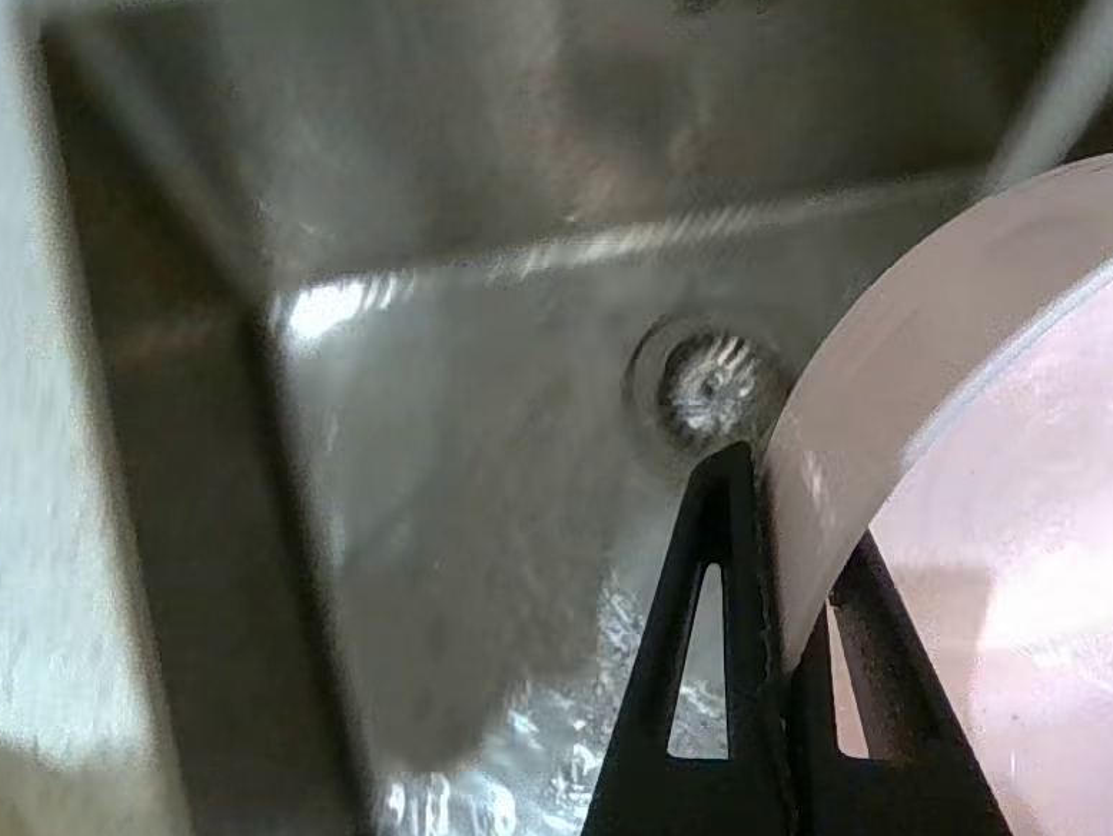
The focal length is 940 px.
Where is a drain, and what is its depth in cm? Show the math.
Position in the image: (705, 374)
Edges: (628, 403), (782, 367)
Apparent span = √((782 - 628)² + (403 - 367)²) = 158 px
Actual span ≈ 9.4 cm
Distance = focal length × actual span / apparent span = 940 × 9.4 / 158 = 55.9 cm
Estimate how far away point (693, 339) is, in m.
0.542
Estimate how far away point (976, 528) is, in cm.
17.2
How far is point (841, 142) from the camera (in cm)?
51.8
